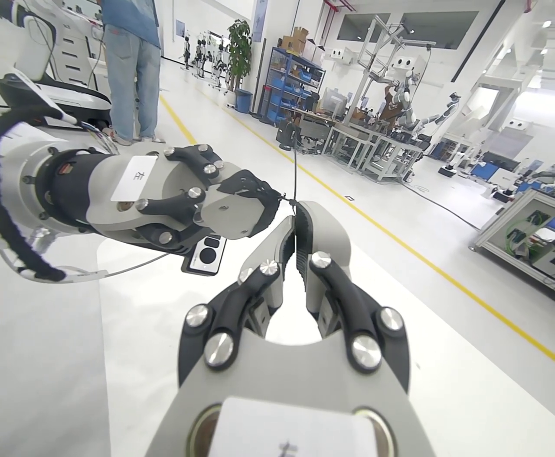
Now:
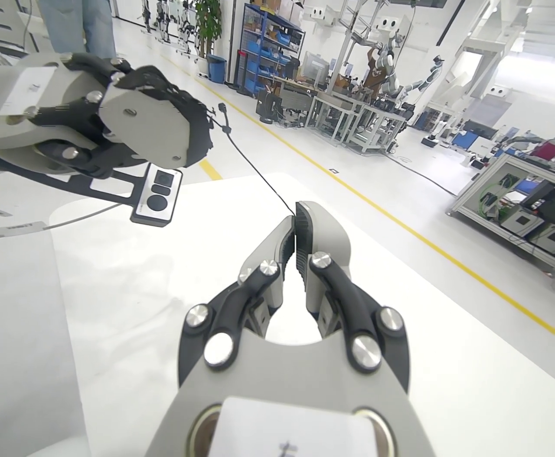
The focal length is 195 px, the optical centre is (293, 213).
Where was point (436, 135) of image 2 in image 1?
[454, 165]
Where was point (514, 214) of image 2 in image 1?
[546, 253]
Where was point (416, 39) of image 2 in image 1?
[430, 76]
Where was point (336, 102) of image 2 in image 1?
[353, 132]
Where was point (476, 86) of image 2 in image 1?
[494, 119]
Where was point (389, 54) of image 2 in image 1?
[406, 91]
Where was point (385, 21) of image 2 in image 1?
[400, 61]
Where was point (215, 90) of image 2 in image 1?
[240, 119]
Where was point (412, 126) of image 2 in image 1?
[429, 155]
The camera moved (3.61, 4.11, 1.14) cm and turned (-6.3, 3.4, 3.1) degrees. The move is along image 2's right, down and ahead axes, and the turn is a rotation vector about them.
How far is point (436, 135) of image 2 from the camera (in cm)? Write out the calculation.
Same point in image 1: (454, 165)
Lens distortion: small
Corrected for the turn = (454, 165) rotated by (6.3, -3.4, -3.1) degrees = (437, 136)
Parallax in x = 437 - 436 = 1 px, too small to triangulate
Estimated depth ≈ 560.7 cm
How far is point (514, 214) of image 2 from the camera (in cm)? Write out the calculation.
Same point in image 1: (546, 253)
Lens distortion: small
Corrected for the turn = (546, 253) rotated by (6.3, -3.4, -3.1) degrees = (516, 217)
Parallax in y = 217 - 214 = 3 px, too small to triangulate
Estimated depth ≈ 230.6 cm
